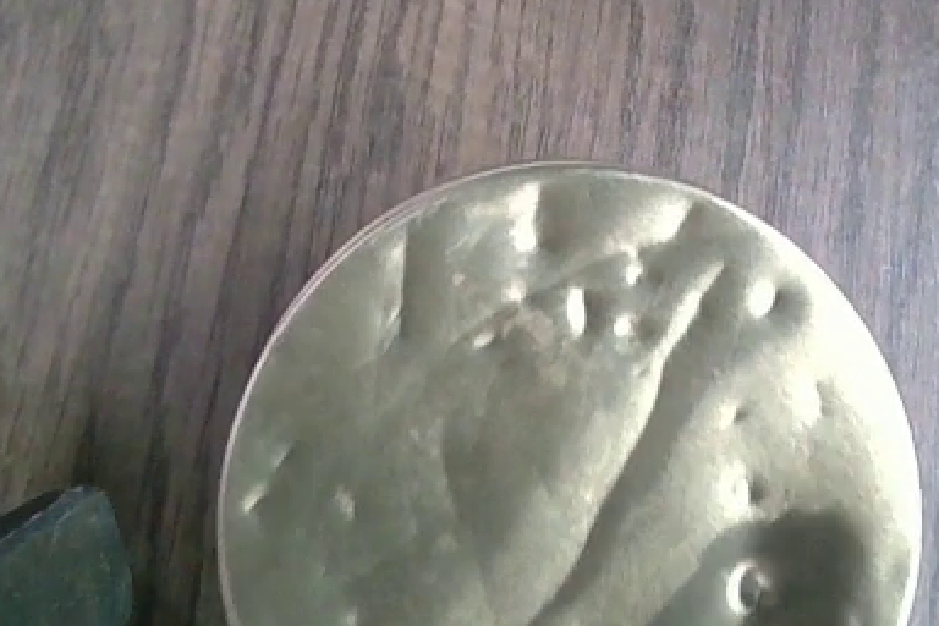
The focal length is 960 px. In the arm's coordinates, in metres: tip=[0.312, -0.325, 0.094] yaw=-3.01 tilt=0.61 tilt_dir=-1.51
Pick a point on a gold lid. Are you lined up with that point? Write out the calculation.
Gold lid: pixel (578, 456)
Where the gripper would land if lowered straight down: (560, 522)
Error right in the picture ~ 0.002 m
Error up in the picture ~ 0.007 m
Picture right, in the arm's axes = (cos(yaw), sin(yaw)) = (cos(-3.01), sin(-3.01)) = (-0.991, -0.131)
Picture up, in the arm's axes = (-sin(yaw), cos(yaw)) = (0.131, -0.991)
Move = error right * picture right + error up * picture up = 0.002 * (-0.991, -0.131) + 0.007 * (0.131, -0.991) = (-0.001, -0.007) m
Target = tip + move = (0.312, -0.325) + (-0.001, -0.007) = (0.311, -0.332) m
Distance to move = sqrt((-0.001)**2 + (-0.007)**2) = 0.007 m
Lined up (within 0.02 m)? 0.007 < 0.02, so yes
